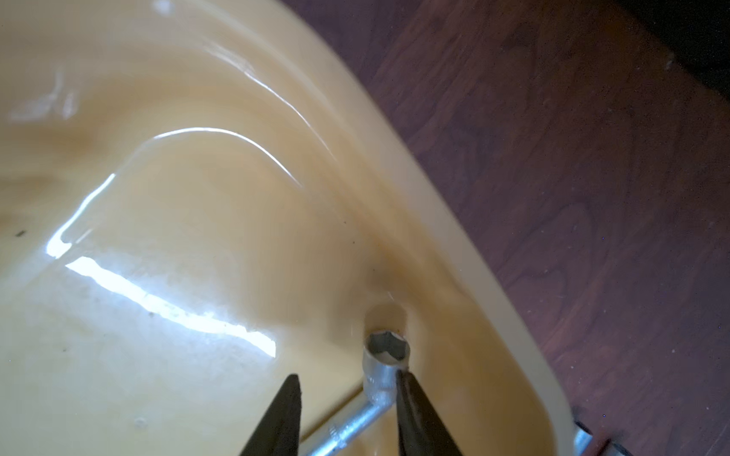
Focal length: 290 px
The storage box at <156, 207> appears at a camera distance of 3.7 in.
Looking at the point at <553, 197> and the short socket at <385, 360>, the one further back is the point at <553, 197>.
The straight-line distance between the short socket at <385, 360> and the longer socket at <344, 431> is 1.6 in.
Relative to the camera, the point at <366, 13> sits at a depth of 3.9 in.
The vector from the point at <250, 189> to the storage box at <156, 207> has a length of 1.2 in.
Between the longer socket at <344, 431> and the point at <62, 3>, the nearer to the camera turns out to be the point at <62, 3>.
